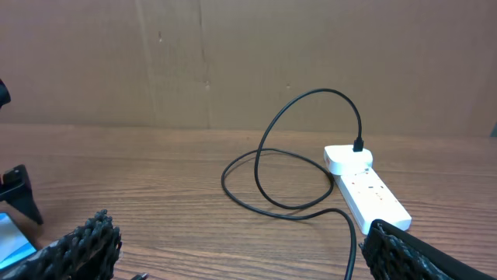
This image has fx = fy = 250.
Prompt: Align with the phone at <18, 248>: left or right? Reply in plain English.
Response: To reach the phone at <18, 248>, the hand has to go left.

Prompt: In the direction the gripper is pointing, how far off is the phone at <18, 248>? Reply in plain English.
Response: The gripper's remaining advance to be level with the phone at <18, 248> is 5.6 inches.

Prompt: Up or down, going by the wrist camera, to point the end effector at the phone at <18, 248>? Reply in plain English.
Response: In the wrist camera frame, the gripper points at the phone at <18, 248> by going down.

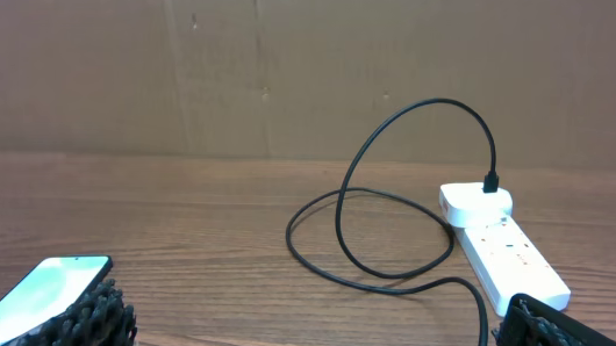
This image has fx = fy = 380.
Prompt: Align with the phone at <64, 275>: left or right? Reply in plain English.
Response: To reach the phone at <64, 275>, the hand has to go left.

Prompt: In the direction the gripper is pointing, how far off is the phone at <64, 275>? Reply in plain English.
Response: The gripper's remaining advance to be level with the phone at <64, 275> is 8.7 inches.

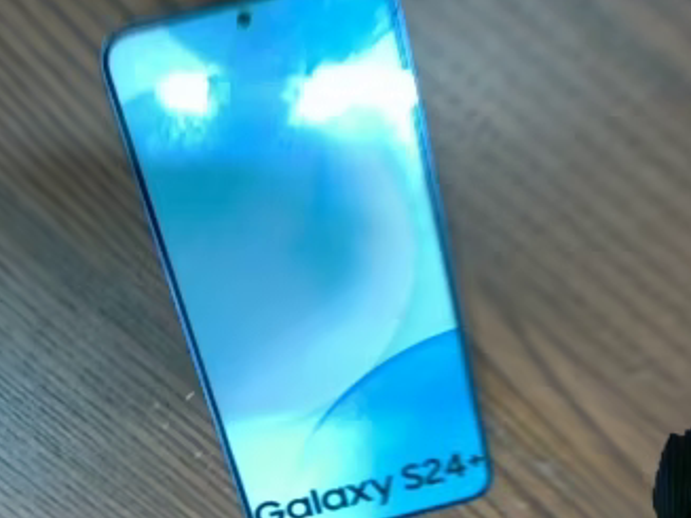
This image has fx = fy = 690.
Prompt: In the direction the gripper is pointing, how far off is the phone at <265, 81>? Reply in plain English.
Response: The gripper's remaining advance to be level with the phone at <265, 81> is 3.9 inches.

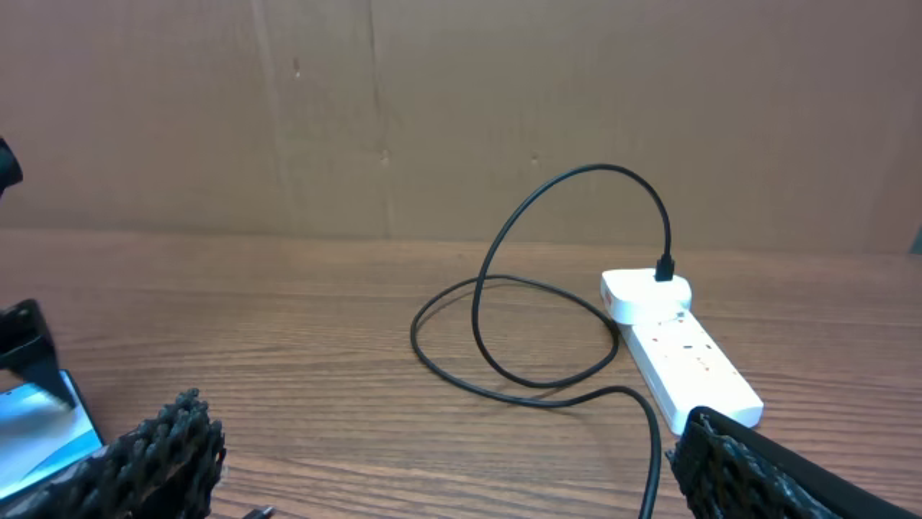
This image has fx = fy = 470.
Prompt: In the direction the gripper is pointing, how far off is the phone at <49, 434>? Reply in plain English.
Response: The gripper's remaining advance to be level with the phone at <49, 434> is 6.8 inches.

